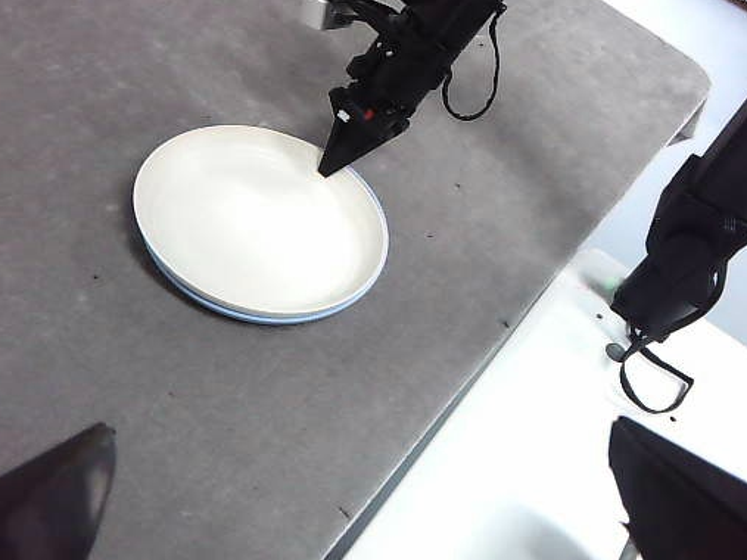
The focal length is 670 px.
<question>At a 6.1 inches opening, is the white plate near 258,218 too wide for the gripper fingers?
(A) No (B) Yes</question>
<answer>(B)</answer>
<question>Given that the black arm mount won't move, must the white plate near 258,218 go left or right to reach it?
(A) left (B) right</question>
<answer>(B)</answer>
